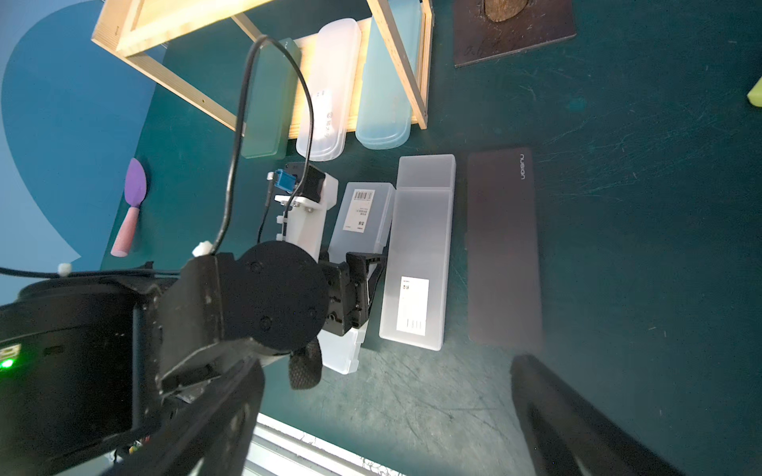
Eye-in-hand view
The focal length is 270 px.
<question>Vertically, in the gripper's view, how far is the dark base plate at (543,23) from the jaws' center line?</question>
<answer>Up: 15.4 cm.</answer>
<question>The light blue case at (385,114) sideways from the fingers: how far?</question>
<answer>Right: 0.4 cm.</answer>
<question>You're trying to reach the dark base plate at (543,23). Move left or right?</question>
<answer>Right.</answer>
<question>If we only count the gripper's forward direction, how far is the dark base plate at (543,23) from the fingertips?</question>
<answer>About 35.4 cm.</answer>
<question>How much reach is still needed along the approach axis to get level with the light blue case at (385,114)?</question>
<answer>About 31.9 cm.</answer>
